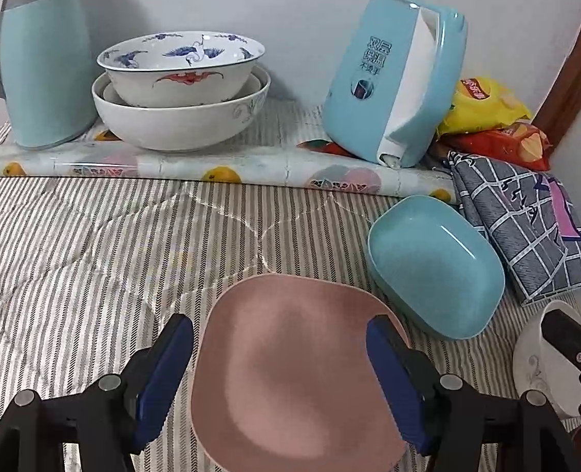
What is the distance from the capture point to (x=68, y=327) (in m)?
0.190

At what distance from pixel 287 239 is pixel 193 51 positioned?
0.275 metres

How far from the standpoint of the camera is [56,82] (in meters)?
0.242

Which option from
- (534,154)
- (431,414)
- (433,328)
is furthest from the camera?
(534,154)

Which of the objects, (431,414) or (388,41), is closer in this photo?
(431,414)

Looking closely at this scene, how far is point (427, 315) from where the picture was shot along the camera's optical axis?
252 millimetres

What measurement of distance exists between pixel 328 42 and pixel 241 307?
1.215 feet

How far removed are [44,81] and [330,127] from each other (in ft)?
1.117

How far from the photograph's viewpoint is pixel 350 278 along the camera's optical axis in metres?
0.269

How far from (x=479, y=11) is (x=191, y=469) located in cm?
63.6

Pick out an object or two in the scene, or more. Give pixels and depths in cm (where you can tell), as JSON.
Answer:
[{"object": "checked cloth", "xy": [527, 221]}, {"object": "pink square plate", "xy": [296, 390], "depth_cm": 19.4}, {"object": "blue kettle", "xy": [393, 82], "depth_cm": 28.6}, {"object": "light blue thermos jug", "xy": [39, 51], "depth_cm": 20.3}, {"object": "rolled printed sheet", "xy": [183, 169], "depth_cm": 28.4}, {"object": "light blue square plate", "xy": [434, 267], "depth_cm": 28.6}]

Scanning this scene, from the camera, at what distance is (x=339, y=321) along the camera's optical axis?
0.225 m

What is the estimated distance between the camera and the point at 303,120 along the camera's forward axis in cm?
40.8

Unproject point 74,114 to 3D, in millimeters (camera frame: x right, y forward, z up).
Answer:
(-252, 287, 144)

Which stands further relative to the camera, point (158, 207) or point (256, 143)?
point (256, 143)

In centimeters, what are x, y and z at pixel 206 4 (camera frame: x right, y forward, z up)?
(-10.4, 31.3, 29.7)

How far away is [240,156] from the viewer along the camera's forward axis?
30.1 centimetres

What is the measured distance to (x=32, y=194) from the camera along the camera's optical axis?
0.249 metres
